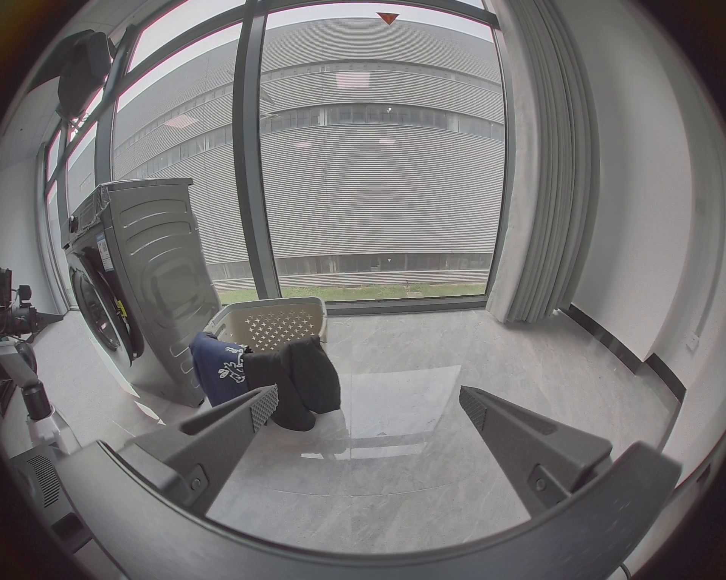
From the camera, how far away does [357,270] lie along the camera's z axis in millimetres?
1185

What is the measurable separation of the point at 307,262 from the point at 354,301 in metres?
0.382

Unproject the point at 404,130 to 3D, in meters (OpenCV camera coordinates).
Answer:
(0.215, -0.836, 0.850)

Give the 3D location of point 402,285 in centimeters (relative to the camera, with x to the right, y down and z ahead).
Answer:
(25.1, -2.8, 124.3)

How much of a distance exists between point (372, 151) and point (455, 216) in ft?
1.957

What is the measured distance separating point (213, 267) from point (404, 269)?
123.5 centimetres

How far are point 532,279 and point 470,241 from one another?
1.428 ft

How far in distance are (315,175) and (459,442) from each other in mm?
1310

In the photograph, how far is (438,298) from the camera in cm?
128.5

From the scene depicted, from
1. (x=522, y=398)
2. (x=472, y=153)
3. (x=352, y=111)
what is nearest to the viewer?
(x=522, y=398)

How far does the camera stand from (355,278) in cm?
120.8

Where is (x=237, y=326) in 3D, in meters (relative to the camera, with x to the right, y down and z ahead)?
(-0.470, 0.136, 0.652)

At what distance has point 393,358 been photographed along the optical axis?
869 mm

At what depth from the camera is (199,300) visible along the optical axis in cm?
65.4

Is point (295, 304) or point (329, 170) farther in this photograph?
point (329, 170)

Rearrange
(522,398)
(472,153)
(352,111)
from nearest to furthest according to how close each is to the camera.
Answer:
(522,398)
(352,111)
(472,153)

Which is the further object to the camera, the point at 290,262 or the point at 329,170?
the point at 290,262

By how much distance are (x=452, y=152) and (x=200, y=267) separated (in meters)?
1.365

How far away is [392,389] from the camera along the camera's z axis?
0.714 meters

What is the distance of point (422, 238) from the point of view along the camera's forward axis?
111.5 cm

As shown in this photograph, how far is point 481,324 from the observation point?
1.063 metres

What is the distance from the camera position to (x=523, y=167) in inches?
28.06

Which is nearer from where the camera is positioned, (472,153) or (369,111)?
(369,111)
